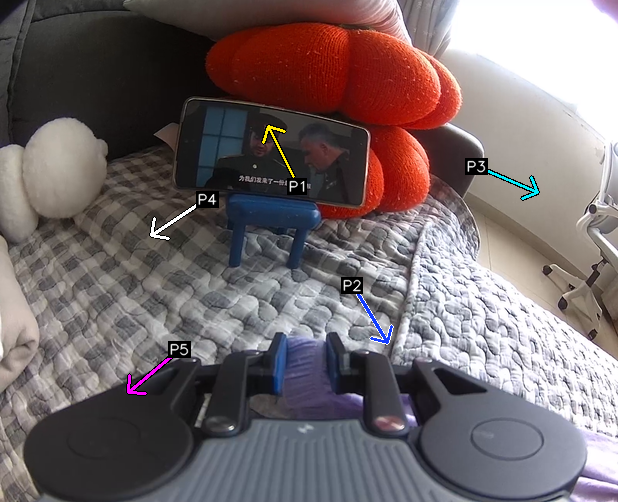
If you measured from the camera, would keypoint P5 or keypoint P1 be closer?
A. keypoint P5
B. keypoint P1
A.
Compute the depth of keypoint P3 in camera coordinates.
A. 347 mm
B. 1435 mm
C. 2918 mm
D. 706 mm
B.
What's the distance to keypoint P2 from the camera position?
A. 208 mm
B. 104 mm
A.
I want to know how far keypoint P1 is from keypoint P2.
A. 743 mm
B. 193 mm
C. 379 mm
B.
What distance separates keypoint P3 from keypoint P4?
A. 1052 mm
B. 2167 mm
B.
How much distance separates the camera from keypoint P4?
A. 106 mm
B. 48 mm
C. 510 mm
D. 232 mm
D.
